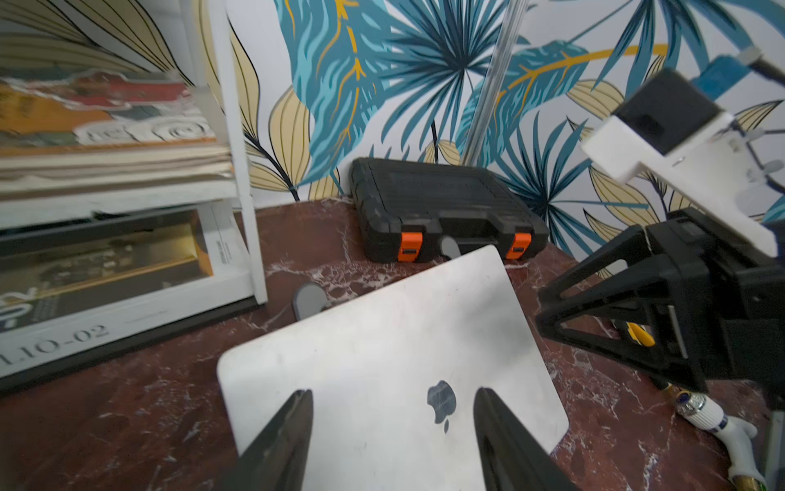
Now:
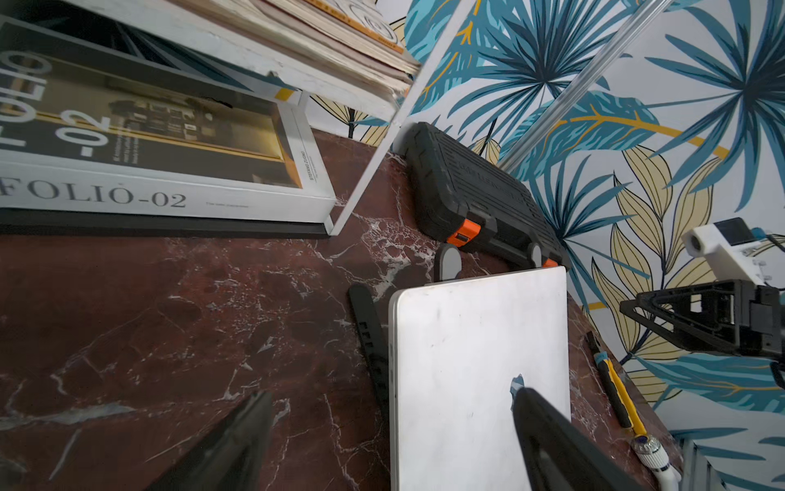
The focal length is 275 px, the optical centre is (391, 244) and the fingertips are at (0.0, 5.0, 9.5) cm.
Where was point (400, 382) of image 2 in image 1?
[237, 441]
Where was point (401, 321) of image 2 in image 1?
[227, 382]
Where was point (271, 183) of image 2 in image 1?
[180, 283]
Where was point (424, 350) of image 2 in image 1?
[265, 400]
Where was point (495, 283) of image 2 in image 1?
[370, 301]
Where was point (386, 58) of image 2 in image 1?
[194, 153]
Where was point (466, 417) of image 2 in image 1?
[356, 450]
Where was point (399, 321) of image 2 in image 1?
[224, 383]
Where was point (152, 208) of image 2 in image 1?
[80, 345]
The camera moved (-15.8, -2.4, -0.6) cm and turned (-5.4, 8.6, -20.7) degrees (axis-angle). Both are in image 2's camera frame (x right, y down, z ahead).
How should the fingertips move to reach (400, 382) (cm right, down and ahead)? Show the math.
In image 1: (237, 441)
Lens distortion: small
Corrected for the turn = (237, 441) rotated by (5.4, -8.6, 20.7) degrees = (127, 348)
Parallax in x = 127 - 400 = -273 px
Pixels from centre = 127 - 391 = -264 px
Depth = (focal length * move right - pixels from centre * move ahead) / parallax = (275 * (-15.8) - (-264) * (-0.6)) / (-273) = (-4345 - 158.4) / (-273) = -4503.4 / (-273) = 16.5 cm
Right of the camera ≈ 0.5 cm
Down from the camera ≈ 7.7 cm
Offset = (right, down, depth) - fingertips = (0.5, 7.7, 16.5) - (0.0, 5.0, 9.5) = (0.5, 2.7, 7.0) cm
Between the fingers? no
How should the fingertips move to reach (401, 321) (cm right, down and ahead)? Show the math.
In image 1: (227, 382)
Lens distortion: small
Corrected for the turn = (227, 382) rotated by (5.4, -8.6, 20.7) degrees = (134, 287)
Parallax in x = 134 - 401 = -267 px
Pixels from centre = 134 - 391 = -257 px
Depth = (focal length * move right - pixels from centre * move ahead) / parallax = (275 * (-15.8) - (-257) * (-0.6)) / (-267) = (-4345 - 154.2) / (-267) = -4499.2 / (-267) = 16.9 cm
Right of the camera ≈ 0.6 cm
Down from the camera ≈ 4.4 cm
Offset = (right, down, depth) - fingertips = (0.6, 4.4, 16.9) - (0.0, 5.0, 9.5) = (0.6, -0.6, 7.4) cm
Between the fingers? no
